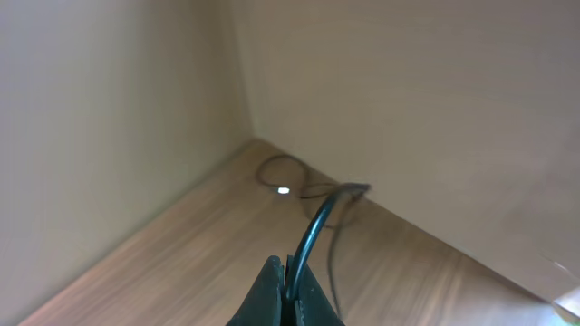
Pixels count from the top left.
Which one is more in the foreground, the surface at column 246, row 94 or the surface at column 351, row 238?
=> surface at column 351, row 238
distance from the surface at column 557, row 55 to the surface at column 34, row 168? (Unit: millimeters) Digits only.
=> 787
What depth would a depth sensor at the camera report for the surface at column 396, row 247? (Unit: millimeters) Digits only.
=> 658
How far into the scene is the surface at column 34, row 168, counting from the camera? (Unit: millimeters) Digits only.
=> 510
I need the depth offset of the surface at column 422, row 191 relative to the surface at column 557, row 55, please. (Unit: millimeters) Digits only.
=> 271
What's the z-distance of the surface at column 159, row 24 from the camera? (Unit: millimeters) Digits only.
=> 564
